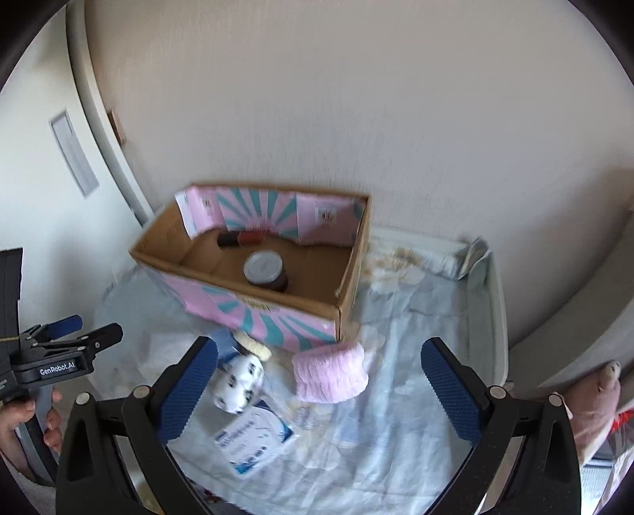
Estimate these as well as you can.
<question>Judge whether the spot at 296,449 lies more than 0.16 m away from the camera. Reply YES or NO.</question>
<answer>YES.</answer>
<question>Give me the depth of the spot at 199,374. No need to be exact.</question>
<answer>0.09 m.</answer>
<question>How far from the camera would you say the spot at 388,132 is? No need to be exact.</question>
<answer>0.23 m.</answer>
<question>If I drew a straight line from the spot at 382,338 to the spot at 367,120, how long would it be? No need to be exact.</question>
<answer>0.25 m.</answer>
<question>Measure how much further back the spot at 303,261 is relative to the spot at 249,344. No need to be exact.</question>
<answer>0.10 m.</answer>
<question>Which is nearer to the camera, would you say: the spot at 382,338 or the spot at 367,120?</question>
<answer>The spot at 367,120.</answer>
